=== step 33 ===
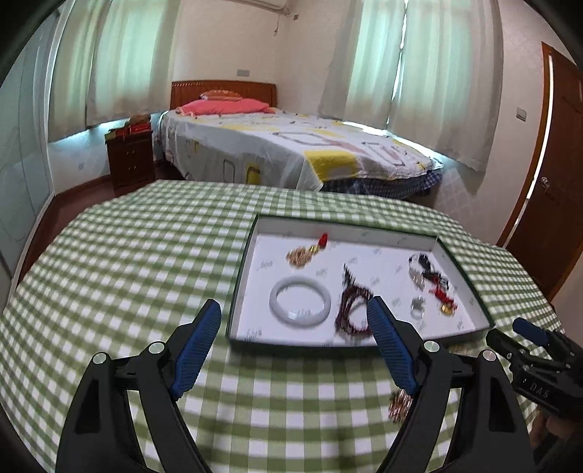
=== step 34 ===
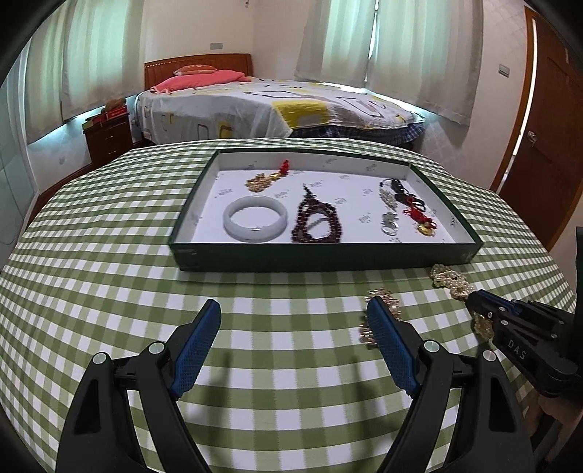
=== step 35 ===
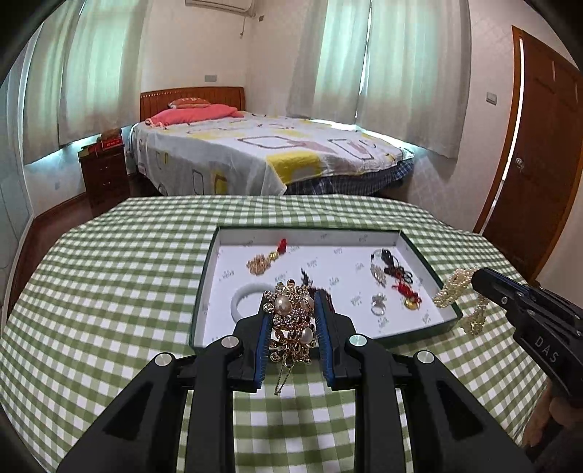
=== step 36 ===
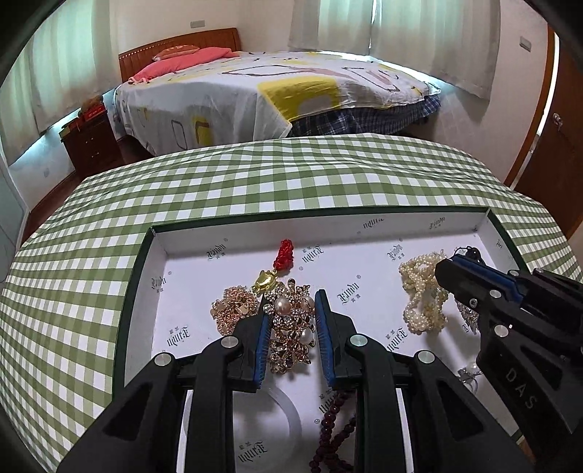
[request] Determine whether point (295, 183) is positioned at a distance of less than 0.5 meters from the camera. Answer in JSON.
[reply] {"answer": true}
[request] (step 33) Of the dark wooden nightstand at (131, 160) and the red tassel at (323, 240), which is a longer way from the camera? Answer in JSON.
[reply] {"answer": "dark wooden nightstand"}
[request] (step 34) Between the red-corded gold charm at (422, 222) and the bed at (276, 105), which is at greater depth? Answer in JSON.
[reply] {"answer": "bed"}
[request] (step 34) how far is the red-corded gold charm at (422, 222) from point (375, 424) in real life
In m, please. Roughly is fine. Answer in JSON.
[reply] {"answer_m": 0.25}
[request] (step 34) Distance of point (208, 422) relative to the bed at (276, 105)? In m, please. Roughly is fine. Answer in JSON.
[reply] {"answer_m": 0.64}
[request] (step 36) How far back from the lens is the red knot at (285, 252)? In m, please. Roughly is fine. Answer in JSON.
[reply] {"answer_m": 0.16}
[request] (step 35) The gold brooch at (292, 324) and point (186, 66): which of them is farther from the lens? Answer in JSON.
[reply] {"answer": "point (186, 66)"}
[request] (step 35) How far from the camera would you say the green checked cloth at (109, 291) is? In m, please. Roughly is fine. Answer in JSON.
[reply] {"answer_m": 0.24}
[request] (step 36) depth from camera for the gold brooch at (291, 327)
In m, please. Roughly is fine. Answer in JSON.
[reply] {"answer_m": 0.11}
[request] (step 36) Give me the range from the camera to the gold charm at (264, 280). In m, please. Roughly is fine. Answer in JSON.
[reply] {"answer_m": 0.16}
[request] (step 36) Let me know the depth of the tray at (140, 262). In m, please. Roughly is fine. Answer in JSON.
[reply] {"answer_m": 0.13}
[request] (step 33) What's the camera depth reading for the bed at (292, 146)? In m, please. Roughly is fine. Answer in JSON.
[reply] {"answer_m": 0.63}
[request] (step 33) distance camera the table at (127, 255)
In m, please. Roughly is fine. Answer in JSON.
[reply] {"answer_m": 0.27}
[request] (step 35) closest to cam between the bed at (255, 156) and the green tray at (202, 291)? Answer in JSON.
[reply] {"answer": "green tray"}
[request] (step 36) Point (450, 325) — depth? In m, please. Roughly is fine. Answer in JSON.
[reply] {"answer_m": 0.13}
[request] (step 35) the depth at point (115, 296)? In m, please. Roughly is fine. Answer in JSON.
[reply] {"answer_m": 0.23}
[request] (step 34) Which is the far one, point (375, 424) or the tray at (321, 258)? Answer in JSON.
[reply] {"answer": "tray at (321, 258)"}
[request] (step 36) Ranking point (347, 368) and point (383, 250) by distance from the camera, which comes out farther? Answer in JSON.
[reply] {"answer": "point (383, 250)"}
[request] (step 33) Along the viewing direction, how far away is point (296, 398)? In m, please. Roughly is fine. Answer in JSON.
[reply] {"answer_m": 0.16}
